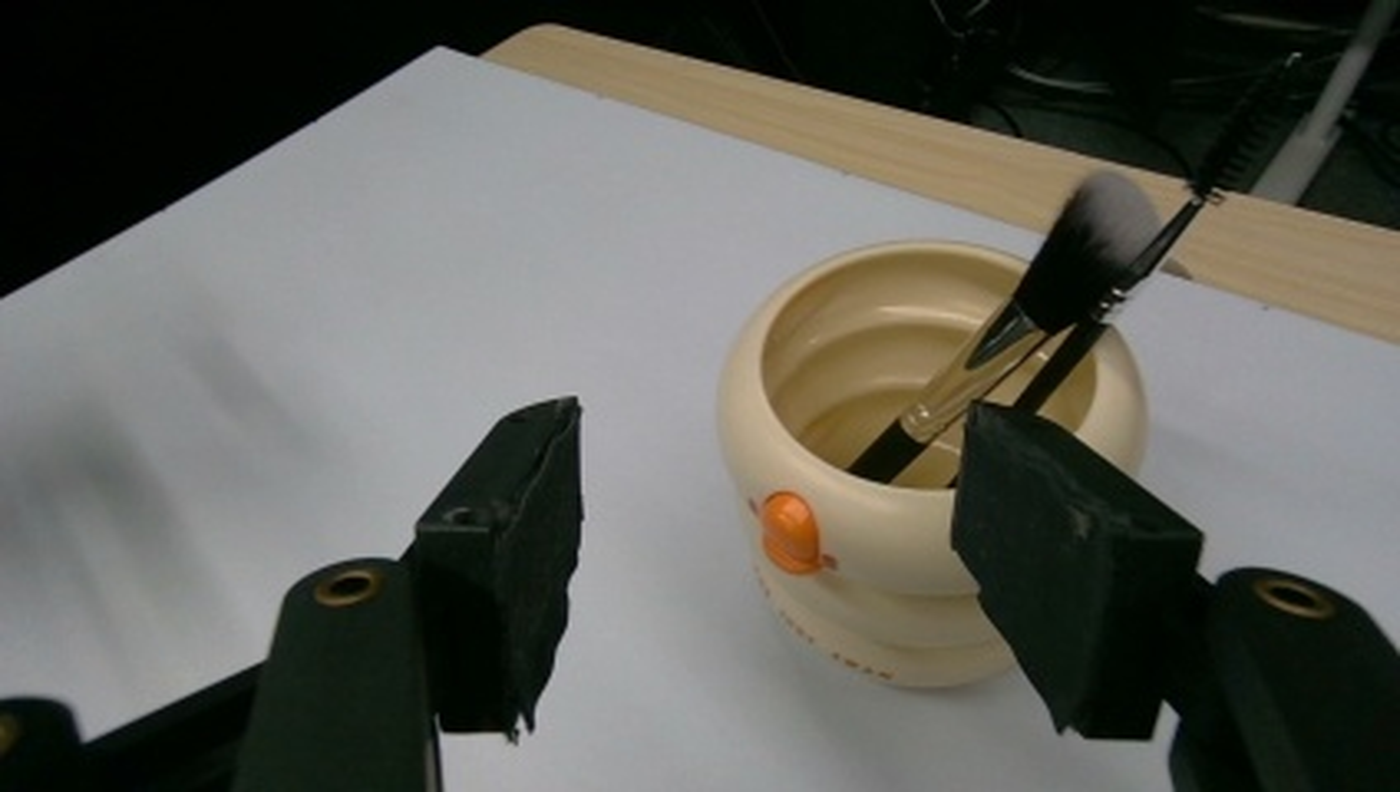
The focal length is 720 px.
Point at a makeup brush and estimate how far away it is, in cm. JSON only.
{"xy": [1101, 232], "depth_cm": 15.5}
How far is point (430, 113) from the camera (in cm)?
51.9
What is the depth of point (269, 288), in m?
0.417
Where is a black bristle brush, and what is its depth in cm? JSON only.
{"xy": [1041, 387], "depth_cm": 17.4}
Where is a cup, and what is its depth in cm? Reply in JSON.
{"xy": [843, 344], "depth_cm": 21.3}
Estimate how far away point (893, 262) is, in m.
0.201
